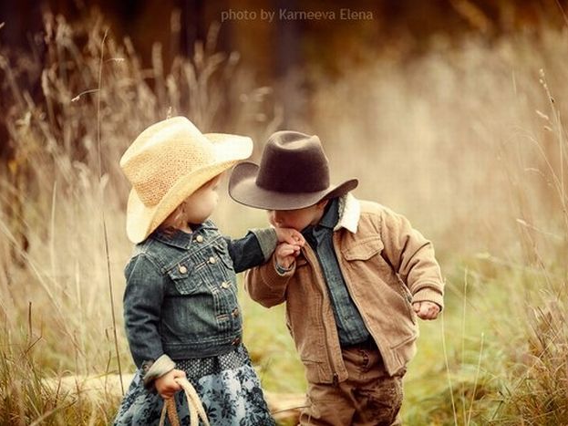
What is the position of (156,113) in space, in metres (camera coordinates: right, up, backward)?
(-0.88, 0.68, -11.28)

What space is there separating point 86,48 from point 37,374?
261 centimetres

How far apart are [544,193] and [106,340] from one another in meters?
4.26

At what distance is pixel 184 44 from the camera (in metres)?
24.2

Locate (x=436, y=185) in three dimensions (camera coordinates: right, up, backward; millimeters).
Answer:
(1225, 220, -13216)

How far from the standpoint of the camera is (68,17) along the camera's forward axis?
20741 millimetres

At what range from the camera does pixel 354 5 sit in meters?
31.6

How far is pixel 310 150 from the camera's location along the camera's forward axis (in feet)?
17.4

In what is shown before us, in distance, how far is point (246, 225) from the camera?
1193 centimetres

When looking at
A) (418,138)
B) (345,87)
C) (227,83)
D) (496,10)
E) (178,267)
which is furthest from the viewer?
(496,10)

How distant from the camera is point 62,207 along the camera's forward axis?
8.98m

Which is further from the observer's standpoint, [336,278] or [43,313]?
[43,313]

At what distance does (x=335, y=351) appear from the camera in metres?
5.37

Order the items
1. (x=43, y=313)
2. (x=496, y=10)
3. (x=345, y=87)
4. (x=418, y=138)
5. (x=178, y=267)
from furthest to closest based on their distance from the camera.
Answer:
(x=496, y=10) > (x=345, y=87) > (x=418, y=138) > (x=43, y=313) > (x=178, y=267)

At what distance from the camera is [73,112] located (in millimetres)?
8901

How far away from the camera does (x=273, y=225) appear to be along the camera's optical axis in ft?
18.1

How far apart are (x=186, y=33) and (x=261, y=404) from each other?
56.3 feet

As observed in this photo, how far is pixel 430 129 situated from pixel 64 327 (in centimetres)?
782

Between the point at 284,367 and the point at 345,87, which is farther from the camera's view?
the point at 345,87

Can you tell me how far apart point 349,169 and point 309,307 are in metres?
10.0

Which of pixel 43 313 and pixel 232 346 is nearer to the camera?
pixel 232 346

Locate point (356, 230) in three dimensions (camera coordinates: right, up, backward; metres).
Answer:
(0.24, -0.06, -5.47)

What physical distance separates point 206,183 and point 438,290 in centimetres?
84
